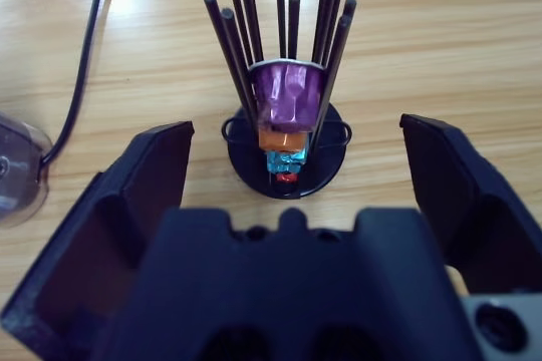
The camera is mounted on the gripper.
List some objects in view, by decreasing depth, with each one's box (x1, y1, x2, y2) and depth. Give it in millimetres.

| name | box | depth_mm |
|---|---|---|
| black capsule holder | [221, 104, 352, 200] | 269 |
| purple coffee capsule | [250, 59, 324, 133] | 116 |

